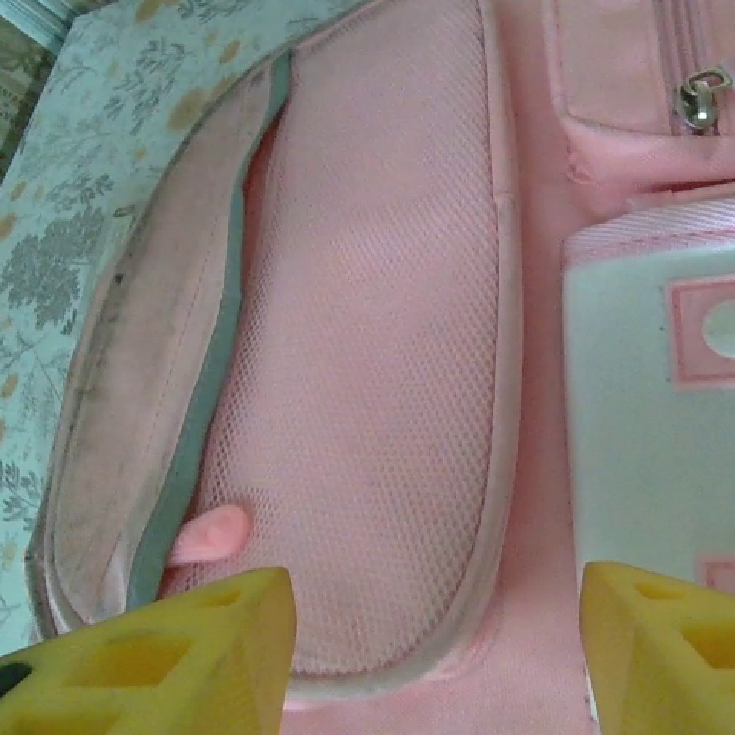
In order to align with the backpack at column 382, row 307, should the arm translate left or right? left
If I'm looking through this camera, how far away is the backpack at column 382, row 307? 16 centimeters
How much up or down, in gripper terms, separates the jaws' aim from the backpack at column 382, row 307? up 2 centimeters
